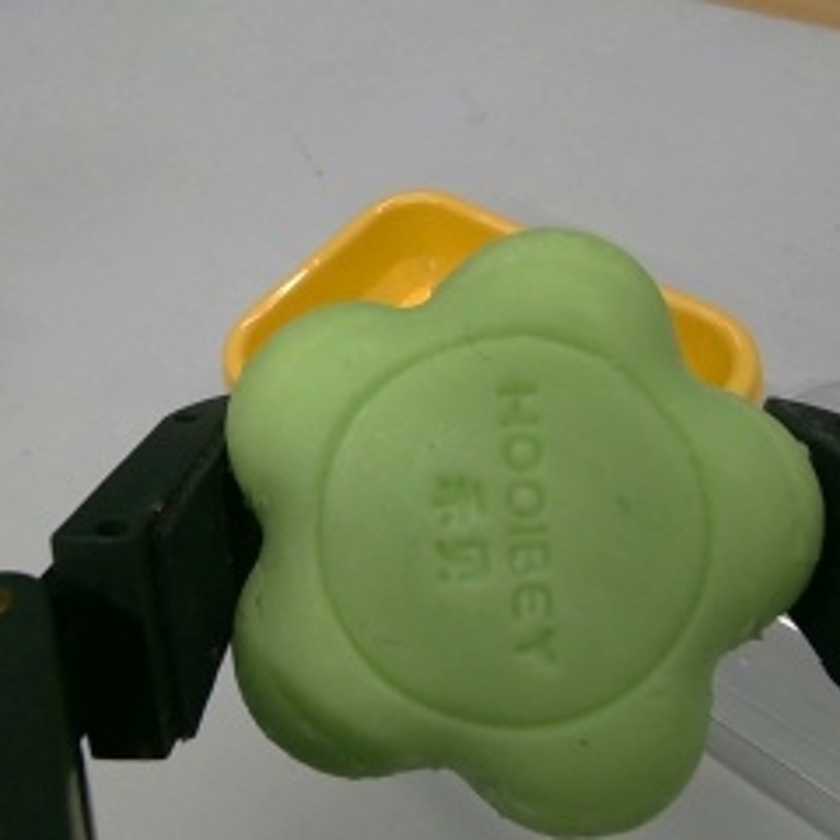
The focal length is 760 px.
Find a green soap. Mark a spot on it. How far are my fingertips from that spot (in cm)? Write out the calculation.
Where the fingertips would meet: at (499, 464), depth ~ 11.2 cm
Green soap: at (540, 509), depth ~ 6.8 cm
Ahead = object depth - fingertip depth = 6.8 - 11.2 = -4.4 cm
Right of the fingertips ~ 0.0 cm
Down from the fingertips ~ 0.1 cm
Distance = sqrt(ahead**2 + right**2 + down**2) = sqrt((-4.4)**2 + 0.0**2 + 0.1**2) = 4.4 cm
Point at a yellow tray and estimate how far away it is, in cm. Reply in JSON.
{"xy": [393, 253], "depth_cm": 24.7}
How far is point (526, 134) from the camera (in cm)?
31.4
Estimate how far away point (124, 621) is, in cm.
6.7
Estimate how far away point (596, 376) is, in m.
0.069
